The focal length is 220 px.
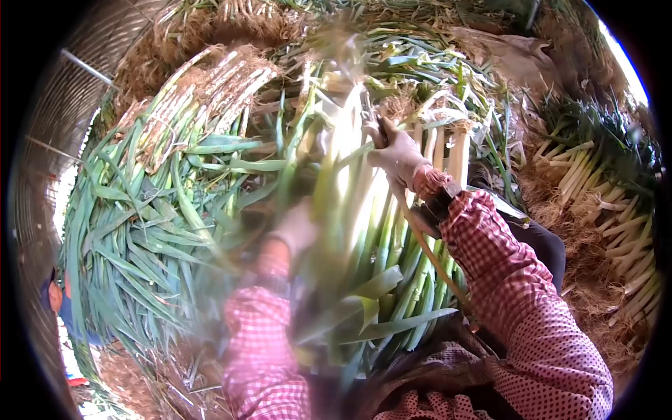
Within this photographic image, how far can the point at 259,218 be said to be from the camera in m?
0.56

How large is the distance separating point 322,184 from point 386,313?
285 millimetres

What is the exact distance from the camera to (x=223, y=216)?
52.7 centimetres

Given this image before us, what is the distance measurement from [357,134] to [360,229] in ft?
0.78

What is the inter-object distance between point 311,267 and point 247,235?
28.0 cm

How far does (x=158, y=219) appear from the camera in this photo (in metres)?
0.35

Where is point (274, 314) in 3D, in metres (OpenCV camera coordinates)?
(-0.094, 0.123, 0.265)

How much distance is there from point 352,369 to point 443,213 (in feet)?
1.13

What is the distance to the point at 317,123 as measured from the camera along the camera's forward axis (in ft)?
1.83

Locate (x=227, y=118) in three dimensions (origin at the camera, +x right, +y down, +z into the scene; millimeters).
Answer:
(-327, -296, 493)

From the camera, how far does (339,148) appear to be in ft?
1.50

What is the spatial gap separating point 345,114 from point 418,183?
0.30 m

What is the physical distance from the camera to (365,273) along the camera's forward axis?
1.370 feet

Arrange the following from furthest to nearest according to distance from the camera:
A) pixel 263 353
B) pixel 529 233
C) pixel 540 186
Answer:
pixel 540 186 > pixel 529 233 > pixel 263 353

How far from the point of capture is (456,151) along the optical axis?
398 millimetres

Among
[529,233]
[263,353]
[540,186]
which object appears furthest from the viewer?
[540,186]

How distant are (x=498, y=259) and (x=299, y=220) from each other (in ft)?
1.05

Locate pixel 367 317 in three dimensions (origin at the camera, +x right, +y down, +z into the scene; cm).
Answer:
(4.0, 15.3, 32.6)

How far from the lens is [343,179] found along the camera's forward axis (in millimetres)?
450

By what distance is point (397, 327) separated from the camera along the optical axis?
13.39 inches

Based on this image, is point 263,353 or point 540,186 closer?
point 263,353
